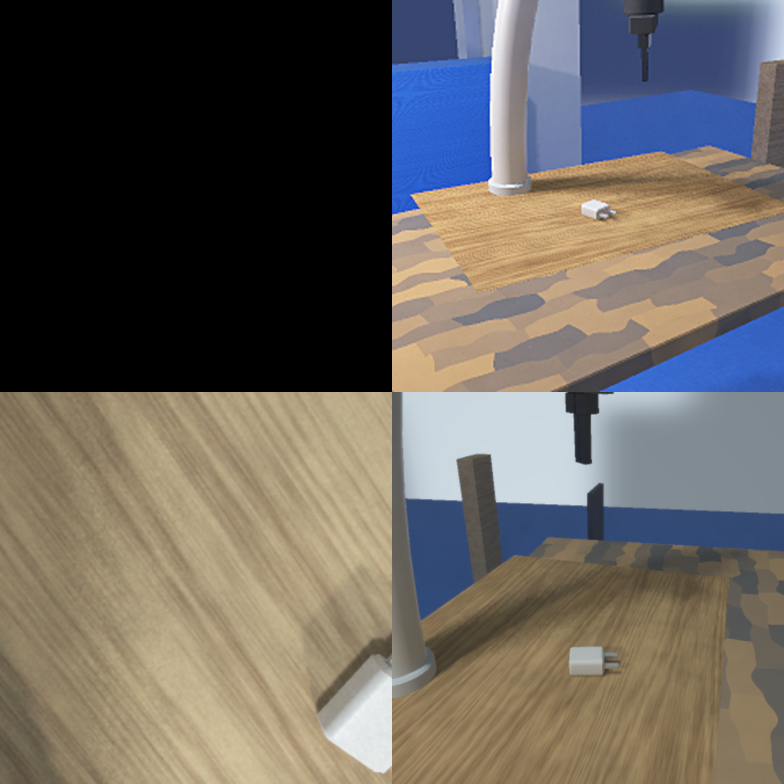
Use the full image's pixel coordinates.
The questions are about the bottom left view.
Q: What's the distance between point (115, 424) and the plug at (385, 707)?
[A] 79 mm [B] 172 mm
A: [B]
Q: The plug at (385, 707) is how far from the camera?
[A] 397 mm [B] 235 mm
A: [A]
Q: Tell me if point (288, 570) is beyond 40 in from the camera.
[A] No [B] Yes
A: [A]
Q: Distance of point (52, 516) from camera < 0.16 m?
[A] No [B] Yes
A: [A]
